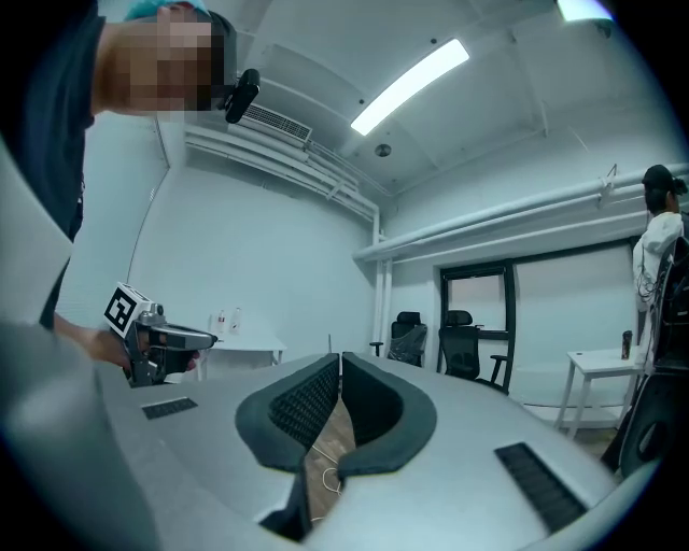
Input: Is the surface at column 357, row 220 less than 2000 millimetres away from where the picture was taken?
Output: No
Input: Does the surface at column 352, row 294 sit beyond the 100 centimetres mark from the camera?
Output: Yes
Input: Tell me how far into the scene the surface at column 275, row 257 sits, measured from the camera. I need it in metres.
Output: 2.017 metres
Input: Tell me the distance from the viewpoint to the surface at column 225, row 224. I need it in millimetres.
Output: 1685 millimetres
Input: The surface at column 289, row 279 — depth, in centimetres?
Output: 209.8 centimetres
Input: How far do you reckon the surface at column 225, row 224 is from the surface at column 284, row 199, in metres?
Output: 0.904 metres
